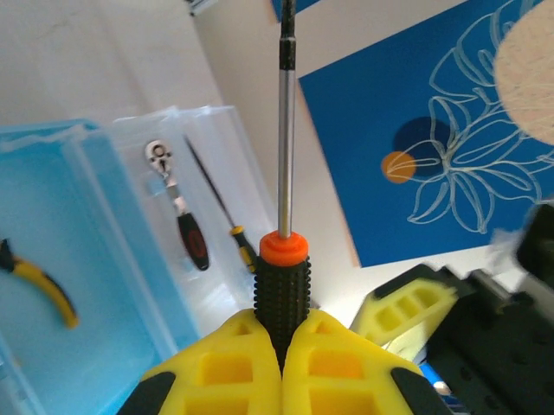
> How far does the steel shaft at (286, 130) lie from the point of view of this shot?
7.7 cm
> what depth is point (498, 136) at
57.4 cm
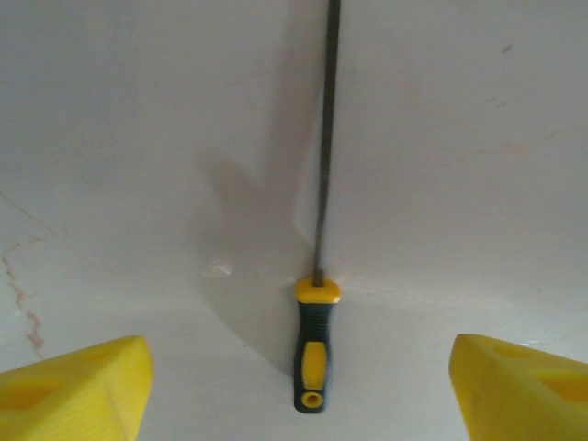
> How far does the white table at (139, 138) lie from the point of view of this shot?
12.6 cm
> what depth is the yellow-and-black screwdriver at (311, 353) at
14.2 cm
